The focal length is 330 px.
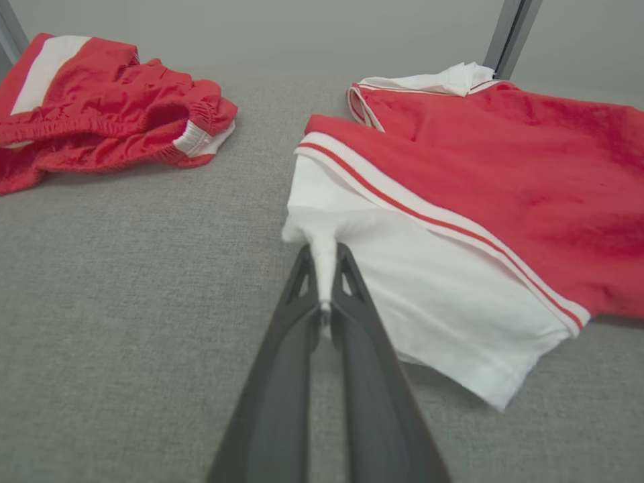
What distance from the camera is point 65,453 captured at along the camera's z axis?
13.6 cm

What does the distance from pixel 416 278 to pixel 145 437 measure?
13.3cm

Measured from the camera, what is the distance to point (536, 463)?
5.25 inches

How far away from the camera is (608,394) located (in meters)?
0.15

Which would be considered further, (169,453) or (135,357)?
(135,357)

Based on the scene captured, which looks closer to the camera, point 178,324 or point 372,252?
point 372,252

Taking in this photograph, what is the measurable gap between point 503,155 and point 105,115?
1.070 feet

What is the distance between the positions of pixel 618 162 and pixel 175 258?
0.33 meters

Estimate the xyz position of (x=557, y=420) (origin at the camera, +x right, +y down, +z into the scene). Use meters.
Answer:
(0.106, 0.081, 0.142)

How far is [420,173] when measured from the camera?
17.8cm

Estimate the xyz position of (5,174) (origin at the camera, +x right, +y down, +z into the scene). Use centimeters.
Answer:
(-24.2, -5.1, 24.5)

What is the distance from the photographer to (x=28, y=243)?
0.672 feet

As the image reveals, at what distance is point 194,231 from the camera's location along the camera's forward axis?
207 mm

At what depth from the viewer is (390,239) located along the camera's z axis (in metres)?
0.13

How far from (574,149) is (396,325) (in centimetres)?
24.1

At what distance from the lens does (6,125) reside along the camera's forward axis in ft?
0.78

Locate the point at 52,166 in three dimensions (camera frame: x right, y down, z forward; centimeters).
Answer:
(-18.7, -5.2, 22.6)

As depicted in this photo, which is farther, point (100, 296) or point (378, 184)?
point (100, 296)

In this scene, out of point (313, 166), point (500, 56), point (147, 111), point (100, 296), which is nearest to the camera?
point (313, 166)

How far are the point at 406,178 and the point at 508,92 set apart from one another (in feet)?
0.70

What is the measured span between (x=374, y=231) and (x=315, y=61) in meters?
0.64

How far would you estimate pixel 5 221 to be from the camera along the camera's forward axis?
21.9 cm

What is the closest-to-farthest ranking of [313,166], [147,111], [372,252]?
1. [372,252]
2. [313,166]
3. [147,111]
